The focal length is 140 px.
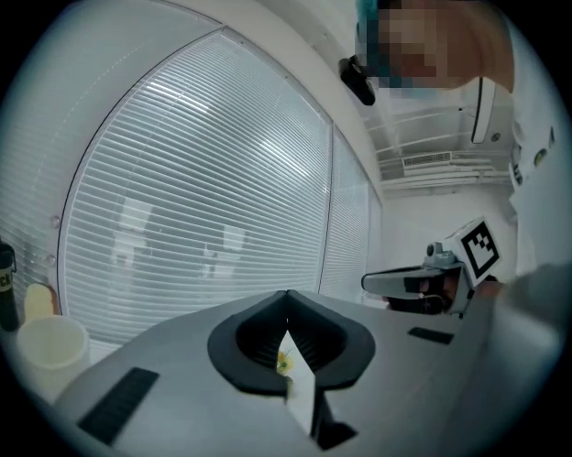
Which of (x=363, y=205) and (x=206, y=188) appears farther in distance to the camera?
(x=363, y=205)

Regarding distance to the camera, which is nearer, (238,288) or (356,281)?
(238,288)

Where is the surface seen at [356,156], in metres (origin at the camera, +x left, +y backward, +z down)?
(-0.786, -1.348, -0.816)

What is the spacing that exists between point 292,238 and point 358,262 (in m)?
1.07

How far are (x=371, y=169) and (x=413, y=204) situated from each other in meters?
1.46

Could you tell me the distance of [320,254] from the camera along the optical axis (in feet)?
2.71

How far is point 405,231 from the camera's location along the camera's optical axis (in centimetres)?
222.3

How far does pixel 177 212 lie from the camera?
1.101 ft

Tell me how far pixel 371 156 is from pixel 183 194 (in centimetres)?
259.5

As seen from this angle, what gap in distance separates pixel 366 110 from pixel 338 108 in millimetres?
1172

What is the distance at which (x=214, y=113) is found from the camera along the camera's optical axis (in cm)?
37.4

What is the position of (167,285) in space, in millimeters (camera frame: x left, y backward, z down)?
(342, -312, 165)

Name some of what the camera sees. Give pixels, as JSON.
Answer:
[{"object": "vase", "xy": [51, 344]}]

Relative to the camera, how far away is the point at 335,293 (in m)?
1.00

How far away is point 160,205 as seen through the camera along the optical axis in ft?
0.99

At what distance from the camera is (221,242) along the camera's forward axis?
1.411ft

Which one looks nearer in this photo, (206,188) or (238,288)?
(206,188)

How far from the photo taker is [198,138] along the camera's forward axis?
35.4 centimetres
